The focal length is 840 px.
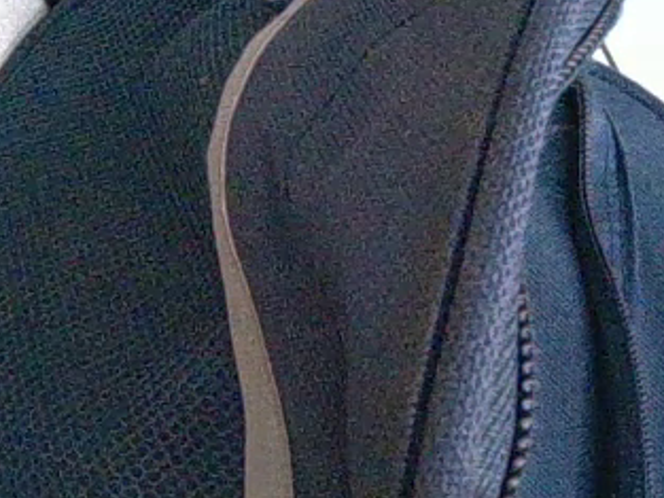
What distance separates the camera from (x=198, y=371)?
0.15 metres

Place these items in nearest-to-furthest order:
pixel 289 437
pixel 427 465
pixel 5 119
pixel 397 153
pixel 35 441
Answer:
pixel 427 465
pixel 397 153
pixel 289 437
pixel 35 441
pixel 5 119

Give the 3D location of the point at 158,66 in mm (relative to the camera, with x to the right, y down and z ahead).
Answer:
(-36, -37, 179)

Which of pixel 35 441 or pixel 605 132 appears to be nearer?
pixel 35 441

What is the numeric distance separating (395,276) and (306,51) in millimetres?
63

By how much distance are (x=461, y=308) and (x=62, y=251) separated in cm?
11.6

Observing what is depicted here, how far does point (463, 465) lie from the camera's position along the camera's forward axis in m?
0.07

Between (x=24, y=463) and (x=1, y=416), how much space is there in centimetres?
1.1

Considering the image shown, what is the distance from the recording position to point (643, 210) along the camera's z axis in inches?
7.77

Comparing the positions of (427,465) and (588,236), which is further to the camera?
(588,236)

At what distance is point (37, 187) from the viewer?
0.18 metres

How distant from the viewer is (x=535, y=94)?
0.08 meters

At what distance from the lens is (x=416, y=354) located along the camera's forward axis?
0.07m

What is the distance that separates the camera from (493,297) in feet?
0.23

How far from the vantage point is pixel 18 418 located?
15.1 centimetres

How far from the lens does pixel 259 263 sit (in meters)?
0.13

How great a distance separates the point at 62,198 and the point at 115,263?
2.1 centimetres

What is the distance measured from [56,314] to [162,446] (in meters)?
0.04

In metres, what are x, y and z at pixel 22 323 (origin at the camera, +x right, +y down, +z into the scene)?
(-0.059, 0.014, 0.162)

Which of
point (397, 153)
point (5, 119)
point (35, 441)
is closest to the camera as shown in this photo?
point (397, 153)

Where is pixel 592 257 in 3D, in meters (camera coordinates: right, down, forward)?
(0.059, 0.002, 0.187)

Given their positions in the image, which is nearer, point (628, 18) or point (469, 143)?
point (469, 143)
